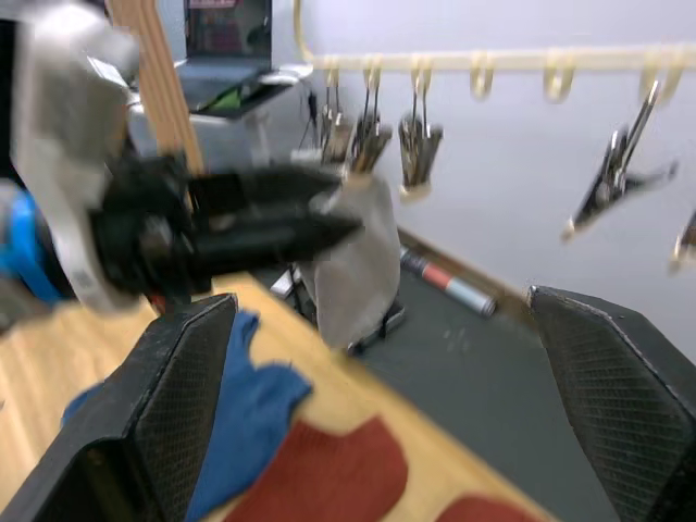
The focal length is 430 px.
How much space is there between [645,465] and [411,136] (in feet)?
0.641

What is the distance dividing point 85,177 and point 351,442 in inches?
9.76

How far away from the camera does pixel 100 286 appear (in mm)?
166

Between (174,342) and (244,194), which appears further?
(244,194)

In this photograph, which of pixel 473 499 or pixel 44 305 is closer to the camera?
pixel 44 305

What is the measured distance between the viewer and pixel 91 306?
0.558ft

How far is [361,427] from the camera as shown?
1.046ft

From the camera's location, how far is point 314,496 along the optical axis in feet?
0.940

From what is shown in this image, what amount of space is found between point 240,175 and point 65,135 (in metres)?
0.075

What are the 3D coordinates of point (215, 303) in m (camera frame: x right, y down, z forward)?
(-0.029, 0.010, 0.091)

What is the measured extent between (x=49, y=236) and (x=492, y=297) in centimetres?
124.3

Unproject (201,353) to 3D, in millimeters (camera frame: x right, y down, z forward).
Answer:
(-28, 18, 81)

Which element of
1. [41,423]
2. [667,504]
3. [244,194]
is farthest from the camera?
[41,423]

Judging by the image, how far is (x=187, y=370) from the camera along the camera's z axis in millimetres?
74

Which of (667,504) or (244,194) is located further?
(244,194)

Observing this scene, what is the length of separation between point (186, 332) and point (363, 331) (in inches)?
11.24

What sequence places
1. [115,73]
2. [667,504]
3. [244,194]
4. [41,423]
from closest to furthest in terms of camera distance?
[667,504], [115,73], [244,194], [41,423]

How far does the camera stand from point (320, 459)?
303 millimetres

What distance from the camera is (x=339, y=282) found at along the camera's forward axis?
29.7 centimetres

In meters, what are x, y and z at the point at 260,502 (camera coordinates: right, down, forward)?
(-0.060, 0.165, 0.286)

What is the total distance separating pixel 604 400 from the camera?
7.5 centimetres

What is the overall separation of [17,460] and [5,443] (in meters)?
0.026

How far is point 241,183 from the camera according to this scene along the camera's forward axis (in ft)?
0.669
